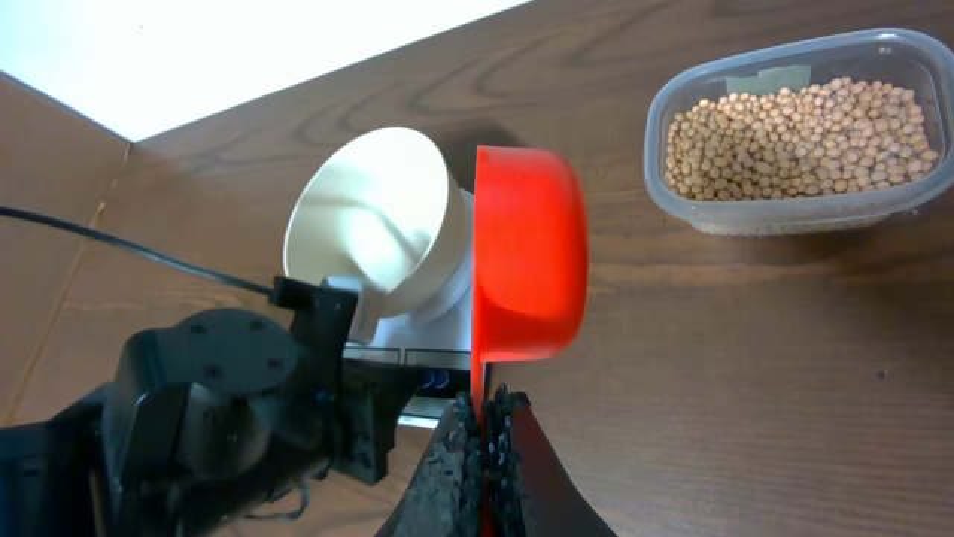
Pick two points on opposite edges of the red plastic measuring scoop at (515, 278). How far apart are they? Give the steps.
True size ≈ 2.2 cm
Edges: (474, 278), (585, 280)
Size in pixels = √((585 − 474)² + (280 − 278)²) = 111 px
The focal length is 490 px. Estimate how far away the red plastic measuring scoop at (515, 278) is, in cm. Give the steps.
Distance from the camera = focal length × true size / size in pixels = 490 × 2.2 / 111 = 9.7 cm
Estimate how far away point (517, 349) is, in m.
0.094
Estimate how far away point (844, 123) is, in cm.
29.4
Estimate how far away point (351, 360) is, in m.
0.360
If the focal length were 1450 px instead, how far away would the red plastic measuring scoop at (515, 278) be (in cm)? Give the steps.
Distance from the camera = focal length × true size / size in pixels = 1450 × 2.2 / 111 = 28.7 cm
